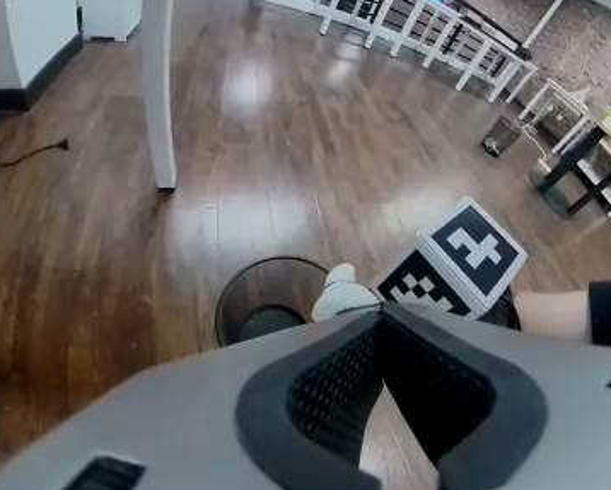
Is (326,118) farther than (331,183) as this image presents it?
Yes

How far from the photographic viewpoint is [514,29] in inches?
97.99

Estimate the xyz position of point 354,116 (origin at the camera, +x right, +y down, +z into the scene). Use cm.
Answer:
(24.8, -70.3, 129.0)

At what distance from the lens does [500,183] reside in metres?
1.381

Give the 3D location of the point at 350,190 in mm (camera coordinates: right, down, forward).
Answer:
(176, -216, 1006)

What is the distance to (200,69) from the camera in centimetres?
114.4

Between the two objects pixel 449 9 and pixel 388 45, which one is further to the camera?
pixel 388 45

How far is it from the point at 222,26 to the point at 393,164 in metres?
1.605

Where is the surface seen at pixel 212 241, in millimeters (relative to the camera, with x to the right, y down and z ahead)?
(-268, -5, 769)

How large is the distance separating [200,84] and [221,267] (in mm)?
913

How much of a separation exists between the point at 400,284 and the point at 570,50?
5.107m

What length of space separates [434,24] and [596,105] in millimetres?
2783

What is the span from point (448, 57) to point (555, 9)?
2379 millimetres

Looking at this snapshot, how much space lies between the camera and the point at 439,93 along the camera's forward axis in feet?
6.390

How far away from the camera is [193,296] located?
687mm

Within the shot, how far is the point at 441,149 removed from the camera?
138.0 centimetres

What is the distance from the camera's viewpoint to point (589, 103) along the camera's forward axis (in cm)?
188.5

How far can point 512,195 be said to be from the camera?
1.353 meters

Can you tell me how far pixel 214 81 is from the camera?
44.31 inches

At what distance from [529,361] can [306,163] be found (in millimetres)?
1037

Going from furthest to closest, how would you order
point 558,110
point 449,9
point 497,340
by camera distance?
point 558,110, point 449,9, point 497,340

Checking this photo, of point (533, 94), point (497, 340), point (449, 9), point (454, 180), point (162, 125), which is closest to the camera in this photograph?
point (497, 340)

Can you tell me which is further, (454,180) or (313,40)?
(313,40)
